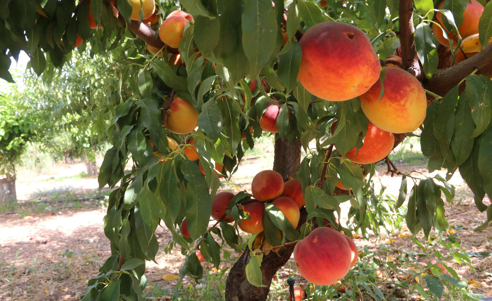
Compare the depth of the thick branch at (145, 34) and point (357, 51); which is closer to the camera?
=> Point (357, 51)
depth from camera for point (193, 77)
Roughly is fine. Write numbers in words.
=> Sixty-seven centimetres
Is it point (451, 126) or point (219, 1) that's closer to the camera?
=> Point (219, 1)
How long would a straight line from the thick branch at (145, 34) to point (451, 126) be? Roughly is fine. Write numbers in words.
=> Fifty-seven centimetres
what's the real distance point (357, 51) to point (193, 77)
Roughly is fine. Write numbers in words.
=> Twenty-eight centimetres
